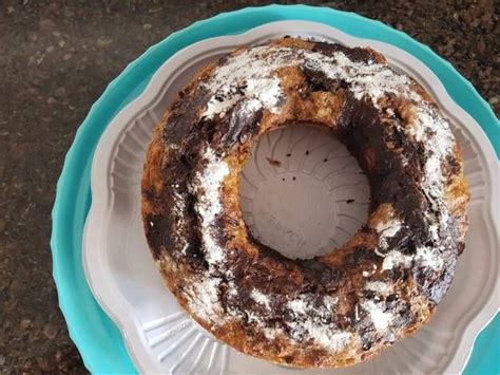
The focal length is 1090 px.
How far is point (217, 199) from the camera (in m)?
0.737
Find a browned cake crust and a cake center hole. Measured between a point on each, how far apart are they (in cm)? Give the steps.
Browned cake crust: pixel (339, 279), depth: about 73.3 cm
Cake center hole: pixel (303, 191), depth: about 80.1 cm
Difference in the image plane: about 6.2 cm
Depth difference = 80.1 - 73.3 = 6.8 cm
Distance = sqrt(difference in the image plane^2 + depth difference^2) = sqrt(6.2^2 + 6.8^2) = 9.2 cm
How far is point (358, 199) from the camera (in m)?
0.804
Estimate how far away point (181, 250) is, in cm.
73.6
